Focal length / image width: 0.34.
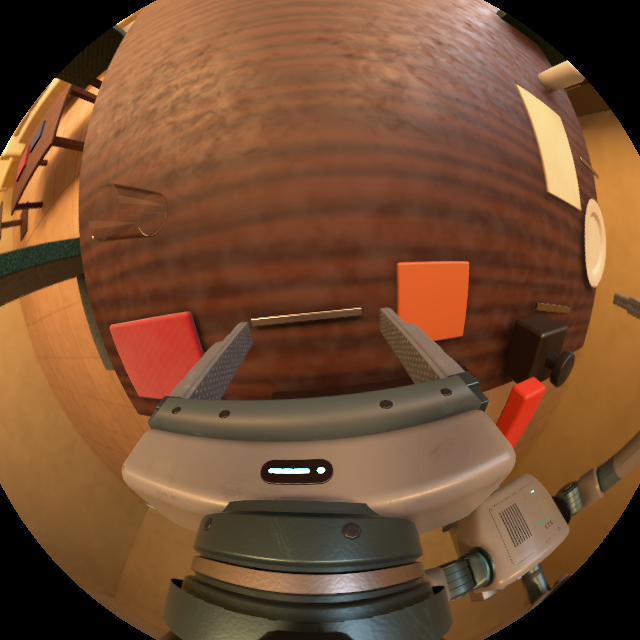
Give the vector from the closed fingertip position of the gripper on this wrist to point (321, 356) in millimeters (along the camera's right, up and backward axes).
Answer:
(8, -50, -126)

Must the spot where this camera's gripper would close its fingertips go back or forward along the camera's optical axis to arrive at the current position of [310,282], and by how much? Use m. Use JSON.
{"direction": "forward", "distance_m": 0.086}

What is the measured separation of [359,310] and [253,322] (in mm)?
153

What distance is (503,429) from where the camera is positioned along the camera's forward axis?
0.601ft

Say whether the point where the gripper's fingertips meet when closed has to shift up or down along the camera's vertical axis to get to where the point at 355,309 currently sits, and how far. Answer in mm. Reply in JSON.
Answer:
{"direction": "up", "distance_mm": 21}

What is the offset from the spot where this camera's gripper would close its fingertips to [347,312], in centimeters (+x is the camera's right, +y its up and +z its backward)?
(4.4, 1.7, -9.2)

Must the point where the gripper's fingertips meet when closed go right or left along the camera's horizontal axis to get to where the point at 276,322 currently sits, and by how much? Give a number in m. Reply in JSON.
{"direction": "left", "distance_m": 0.056}

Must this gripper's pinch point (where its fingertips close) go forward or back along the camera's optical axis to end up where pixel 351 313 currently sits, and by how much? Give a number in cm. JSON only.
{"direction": "forward", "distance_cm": 9.3}

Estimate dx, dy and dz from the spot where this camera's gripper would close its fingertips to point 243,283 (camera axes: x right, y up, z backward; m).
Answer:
(-0.104, 0.059, -0.085)

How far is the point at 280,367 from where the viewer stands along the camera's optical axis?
0.340 m

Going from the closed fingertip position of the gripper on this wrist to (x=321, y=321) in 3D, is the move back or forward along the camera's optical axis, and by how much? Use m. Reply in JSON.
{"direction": "forward", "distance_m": 0.106}

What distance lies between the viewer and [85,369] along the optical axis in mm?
1276

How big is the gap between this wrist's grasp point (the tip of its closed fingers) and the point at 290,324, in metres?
0.113

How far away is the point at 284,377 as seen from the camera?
1.138 ft

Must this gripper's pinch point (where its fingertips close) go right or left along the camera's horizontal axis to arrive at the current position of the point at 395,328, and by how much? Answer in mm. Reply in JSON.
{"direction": "right", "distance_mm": 63}

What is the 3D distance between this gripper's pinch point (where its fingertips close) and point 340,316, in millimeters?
101

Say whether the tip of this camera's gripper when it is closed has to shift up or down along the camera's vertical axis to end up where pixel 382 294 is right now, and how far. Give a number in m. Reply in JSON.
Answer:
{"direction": "up", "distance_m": 0.043}

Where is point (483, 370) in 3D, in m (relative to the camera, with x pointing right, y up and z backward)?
(0.344, -0.106, -0.357)
